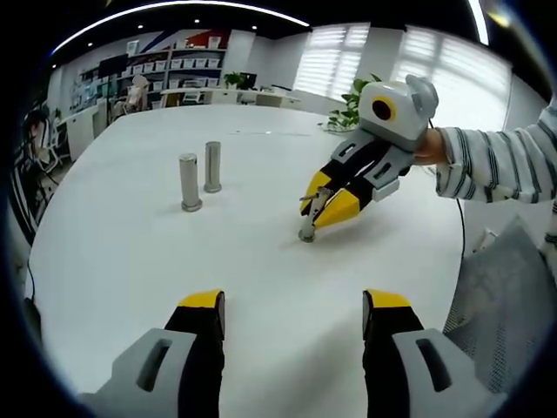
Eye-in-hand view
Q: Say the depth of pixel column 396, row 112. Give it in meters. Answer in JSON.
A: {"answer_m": 0.13}
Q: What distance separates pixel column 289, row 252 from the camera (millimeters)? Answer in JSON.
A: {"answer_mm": 182}
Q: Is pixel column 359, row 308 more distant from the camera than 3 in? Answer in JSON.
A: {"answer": true}
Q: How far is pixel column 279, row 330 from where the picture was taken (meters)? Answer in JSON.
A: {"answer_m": 0.12}
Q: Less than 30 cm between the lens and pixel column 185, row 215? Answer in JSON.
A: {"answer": true}
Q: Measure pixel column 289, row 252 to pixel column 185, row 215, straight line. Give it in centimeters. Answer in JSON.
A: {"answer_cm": 12}
